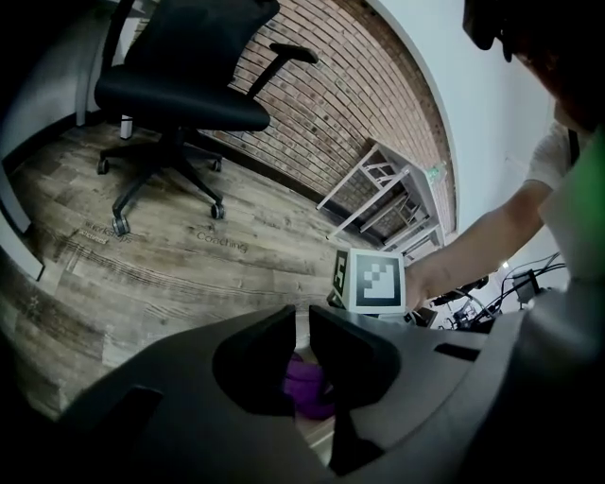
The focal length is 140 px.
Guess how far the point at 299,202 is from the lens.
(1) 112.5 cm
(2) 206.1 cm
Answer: 1
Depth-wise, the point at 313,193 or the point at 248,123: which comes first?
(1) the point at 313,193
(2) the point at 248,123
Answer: 2
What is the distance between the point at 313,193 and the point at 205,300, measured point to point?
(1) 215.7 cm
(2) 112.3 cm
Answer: 2
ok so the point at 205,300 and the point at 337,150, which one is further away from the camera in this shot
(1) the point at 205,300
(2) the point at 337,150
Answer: 2
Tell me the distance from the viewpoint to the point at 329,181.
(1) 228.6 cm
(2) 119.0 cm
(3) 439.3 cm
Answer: 2
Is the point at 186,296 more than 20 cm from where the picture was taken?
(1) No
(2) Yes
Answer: 2
